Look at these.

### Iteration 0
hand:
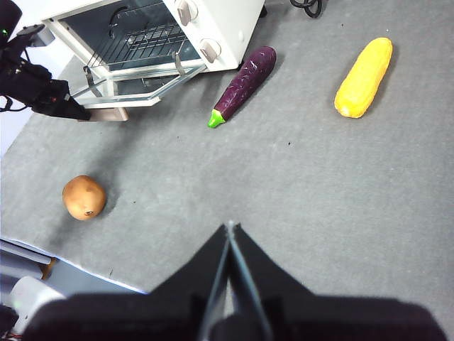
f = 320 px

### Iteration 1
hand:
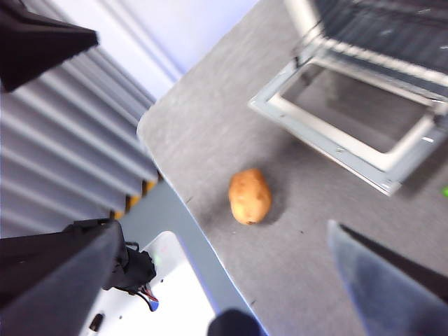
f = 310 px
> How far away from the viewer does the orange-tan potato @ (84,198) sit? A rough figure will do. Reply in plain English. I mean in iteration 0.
The depth is 52 centimetres.
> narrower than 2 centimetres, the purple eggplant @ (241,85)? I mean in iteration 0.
Nope.
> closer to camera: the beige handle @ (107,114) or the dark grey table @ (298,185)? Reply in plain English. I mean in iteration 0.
The dark grey table is in front.
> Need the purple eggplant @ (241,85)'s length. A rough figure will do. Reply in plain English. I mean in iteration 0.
Somewhere around 17 centimetres.
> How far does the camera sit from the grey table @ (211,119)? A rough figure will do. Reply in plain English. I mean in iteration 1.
Approximately 67 centimetres.
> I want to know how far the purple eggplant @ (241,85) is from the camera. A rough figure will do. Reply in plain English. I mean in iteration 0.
Close to 52 centimetres.
